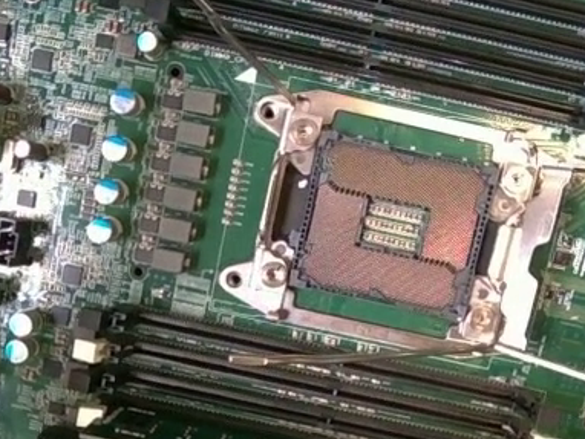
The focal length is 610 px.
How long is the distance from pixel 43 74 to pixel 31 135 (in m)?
0.020

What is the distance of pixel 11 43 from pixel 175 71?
5.4 centimetres

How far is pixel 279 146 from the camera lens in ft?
0.658

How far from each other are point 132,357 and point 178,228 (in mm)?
47

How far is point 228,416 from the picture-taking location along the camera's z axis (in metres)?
0.202

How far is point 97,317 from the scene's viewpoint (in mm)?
184

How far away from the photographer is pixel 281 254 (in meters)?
0.198

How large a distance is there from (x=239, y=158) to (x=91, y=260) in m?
0.061

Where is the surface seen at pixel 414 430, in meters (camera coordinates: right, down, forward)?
(0.041, 0.071, 0.196)

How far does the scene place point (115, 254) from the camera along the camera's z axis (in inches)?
8.01

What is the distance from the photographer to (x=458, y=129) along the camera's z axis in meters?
0.199

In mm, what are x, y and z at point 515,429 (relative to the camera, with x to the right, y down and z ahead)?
(73, 69, 189)

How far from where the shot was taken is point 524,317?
0.602 feet

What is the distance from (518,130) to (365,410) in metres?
0.104

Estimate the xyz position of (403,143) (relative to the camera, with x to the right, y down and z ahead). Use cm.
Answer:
(3.6, -2.5, 19.9)

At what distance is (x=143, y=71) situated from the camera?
0.203 m

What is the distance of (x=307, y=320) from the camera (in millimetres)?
200

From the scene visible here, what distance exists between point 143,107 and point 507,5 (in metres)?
0.120
